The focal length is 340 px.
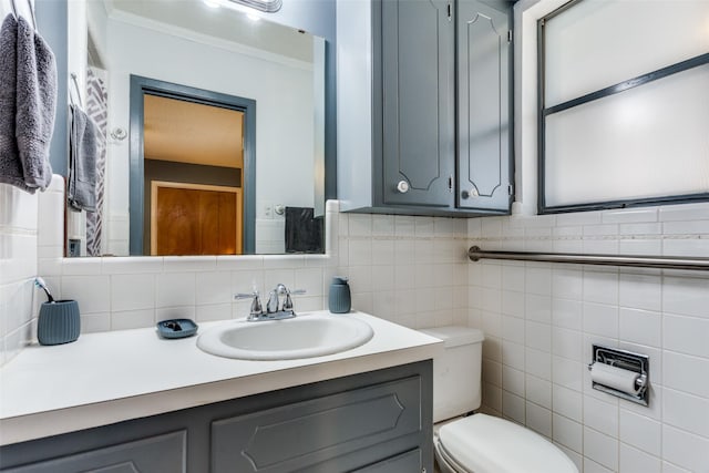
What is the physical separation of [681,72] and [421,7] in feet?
3.01

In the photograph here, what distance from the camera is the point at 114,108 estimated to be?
3.61 ft

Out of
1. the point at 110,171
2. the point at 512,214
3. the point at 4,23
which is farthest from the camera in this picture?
the point at 512,214

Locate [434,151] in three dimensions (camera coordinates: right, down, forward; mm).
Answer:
(311, -330, 1318)

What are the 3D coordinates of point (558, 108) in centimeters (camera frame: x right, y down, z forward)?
(91, -57, 152)

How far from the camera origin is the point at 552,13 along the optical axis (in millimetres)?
1547

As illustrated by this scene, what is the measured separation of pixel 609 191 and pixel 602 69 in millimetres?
498

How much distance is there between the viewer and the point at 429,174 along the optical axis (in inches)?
51.4

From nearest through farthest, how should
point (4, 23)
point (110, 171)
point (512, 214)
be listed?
point (4, 23)
point (110, 171)
point (512, 214)

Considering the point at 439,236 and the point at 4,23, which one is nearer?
the point at 4,23

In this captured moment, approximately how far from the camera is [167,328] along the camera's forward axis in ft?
3.28

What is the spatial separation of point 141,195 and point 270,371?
0.78 m

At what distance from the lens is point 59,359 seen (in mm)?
786

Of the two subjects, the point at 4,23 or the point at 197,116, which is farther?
the point at 197,116

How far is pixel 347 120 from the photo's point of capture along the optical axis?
1.37 m

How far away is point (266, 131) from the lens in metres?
1.32

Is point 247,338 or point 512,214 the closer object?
point 247,338

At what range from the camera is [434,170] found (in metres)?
1.32

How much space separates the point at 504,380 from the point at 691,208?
999 mm

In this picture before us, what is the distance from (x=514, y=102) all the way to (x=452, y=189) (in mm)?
585

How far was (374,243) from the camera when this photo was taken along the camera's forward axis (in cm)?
151

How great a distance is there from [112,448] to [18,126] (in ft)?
2.12

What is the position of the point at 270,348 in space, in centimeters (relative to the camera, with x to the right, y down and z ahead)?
(-28, 37, 113)
